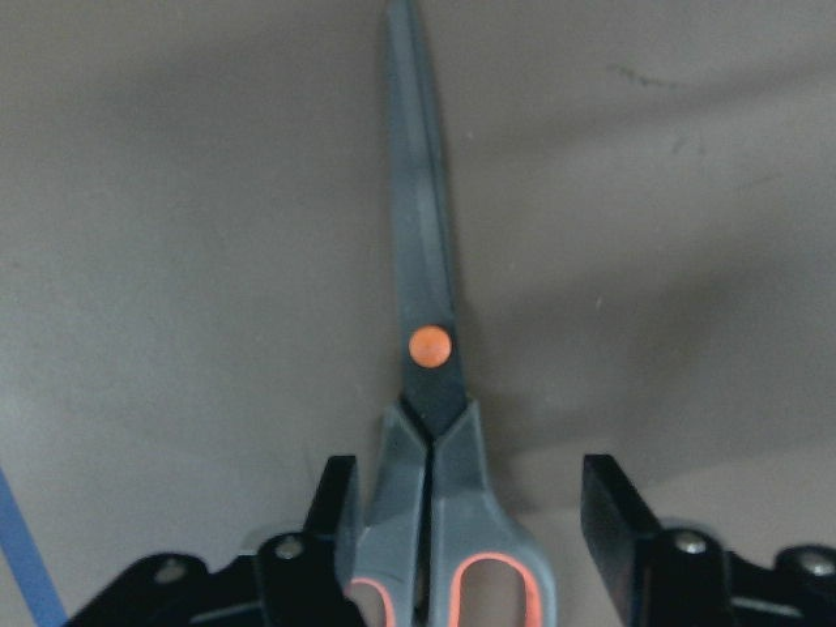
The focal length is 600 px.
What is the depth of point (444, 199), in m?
0.150
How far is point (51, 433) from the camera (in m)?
0.164
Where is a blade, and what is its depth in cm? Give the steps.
Position in the image: (434, 391)
Endpoints: (392, 220), (445, 215)
Size in the image = √((445 - 392)² + (220 - 215)²) = 53 px
Actual size ≈ 1.3 cm
Depth = focal length × actual size / size in the image = 600 × 1.3 / 53 = 14.7 cm
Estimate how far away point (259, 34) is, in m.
0.144
